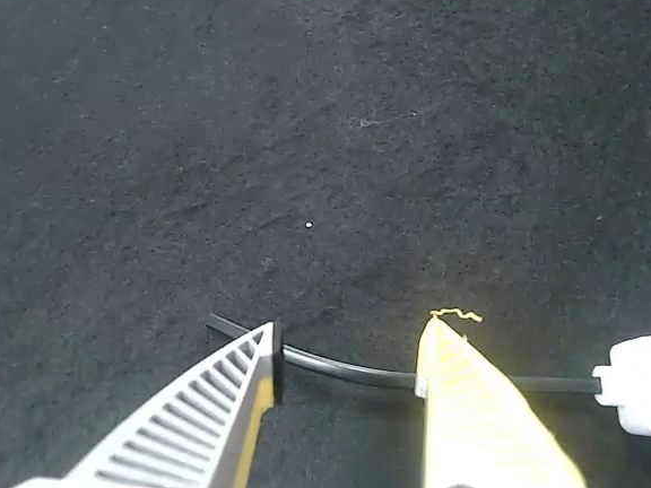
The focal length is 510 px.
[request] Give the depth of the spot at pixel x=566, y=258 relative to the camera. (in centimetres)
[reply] It's about 18.5 cm away.
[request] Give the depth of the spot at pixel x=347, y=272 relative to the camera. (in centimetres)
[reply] It's about 18.8 cm away.
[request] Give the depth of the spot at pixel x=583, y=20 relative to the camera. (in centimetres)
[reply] It's about 22.1 cm away.
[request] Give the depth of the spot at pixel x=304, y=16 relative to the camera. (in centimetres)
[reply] It's about 23.2 cm away.
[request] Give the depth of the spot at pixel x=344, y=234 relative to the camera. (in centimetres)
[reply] It's about 19.4 cm away.
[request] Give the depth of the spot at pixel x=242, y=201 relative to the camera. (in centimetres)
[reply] It's about 20.1 cm away.
